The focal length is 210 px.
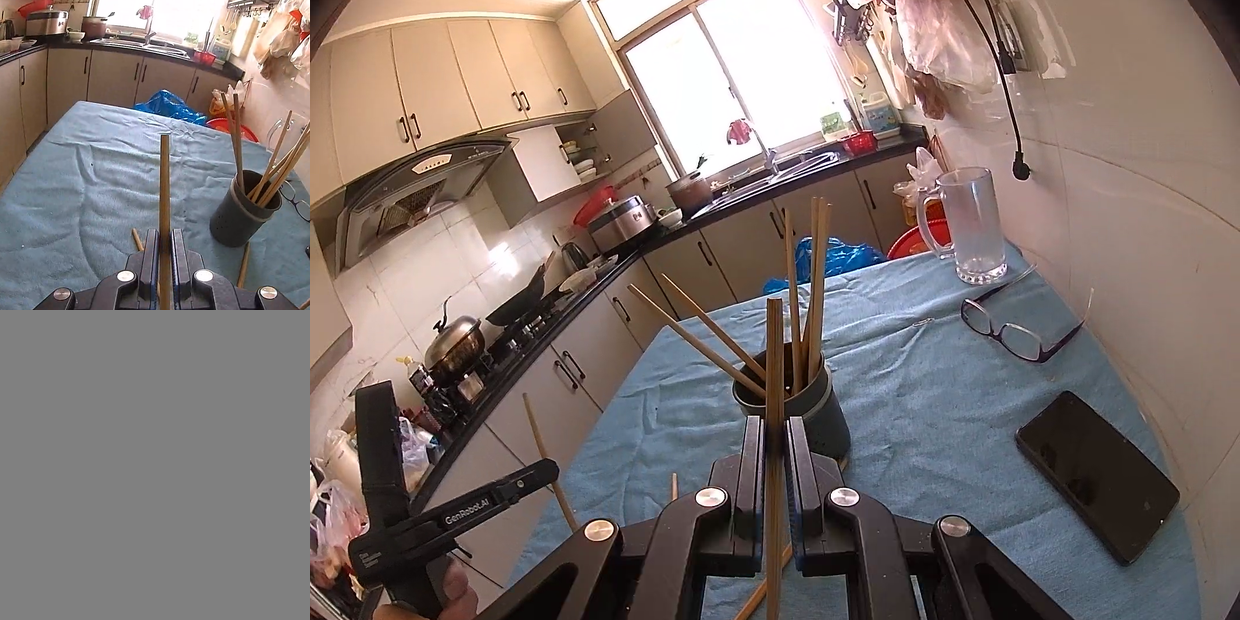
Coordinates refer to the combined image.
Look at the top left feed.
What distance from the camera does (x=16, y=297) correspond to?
15.6cm

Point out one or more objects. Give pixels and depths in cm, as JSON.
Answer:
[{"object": "table", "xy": [48, 193], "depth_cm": 29.5}]

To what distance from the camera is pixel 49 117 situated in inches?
61.86

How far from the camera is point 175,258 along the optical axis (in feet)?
0.289

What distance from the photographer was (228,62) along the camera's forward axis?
5.306 feet

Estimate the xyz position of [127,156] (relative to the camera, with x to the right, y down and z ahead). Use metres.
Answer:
(-0.056, 0.003, 0.415)

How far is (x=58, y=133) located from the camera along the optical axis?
42.9 centimetres

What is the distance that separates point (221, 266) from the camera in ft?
0.848

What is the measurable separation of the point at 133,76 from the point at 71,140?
1.100m

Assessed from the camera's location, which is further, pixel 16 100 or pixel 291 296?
pixel 16 100

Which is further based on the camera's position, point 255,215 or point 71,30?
point 71,30

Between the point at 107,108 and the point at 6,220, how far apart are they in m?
0.414

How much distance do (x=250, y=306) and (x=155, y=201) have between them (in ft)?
0.930

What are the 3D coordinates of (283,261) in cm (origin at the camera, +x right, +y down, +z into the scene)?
(23.0, 18.2, 28.0)

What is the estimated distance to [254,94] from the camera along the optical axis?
1146mm

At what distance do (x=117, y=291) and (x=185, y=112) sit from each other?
83.3cm

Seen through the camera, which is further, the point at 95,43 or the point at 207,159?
the point at 95,43

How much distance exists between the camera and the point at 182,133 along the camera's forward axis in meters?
0.553
